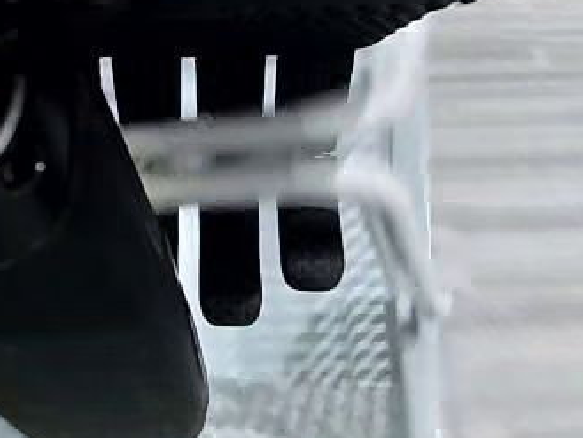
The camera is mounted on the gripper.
**The spot at 576,29 nearer to the lens than the spot at 46,259? Answer in JSON.**
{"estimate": false}

**whether the spot at 94,57 is farther from the viewer than the spot at 474,156
Answer in JSON.**
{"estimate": false}

**For this image, determine the depth of the spot at 132,203. Report lengths in millimeters. Answer in JSON.**
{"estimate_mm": 63}

